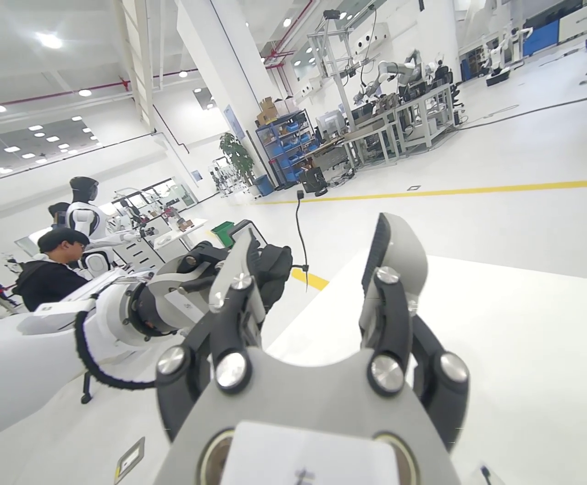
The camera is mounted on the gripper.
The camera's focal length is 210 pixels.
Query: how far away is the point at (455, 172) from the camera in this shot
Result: I'd estimate 227.7 centimeters.
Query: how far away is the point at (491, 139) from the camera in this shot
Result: I'd estimate 261.0 centimeters.
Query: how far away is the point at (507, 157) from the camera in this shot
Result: I'd estimate 206.8 centimeters.
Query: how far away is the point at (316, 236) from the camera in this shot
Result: I'd estimate 231.7 centimeters.
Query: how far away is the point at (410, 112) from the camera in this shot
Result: I'd estimate 340.8 centimeters.
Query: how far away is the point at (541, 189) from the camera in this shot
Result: I'd estimate 148.3 centimeters.
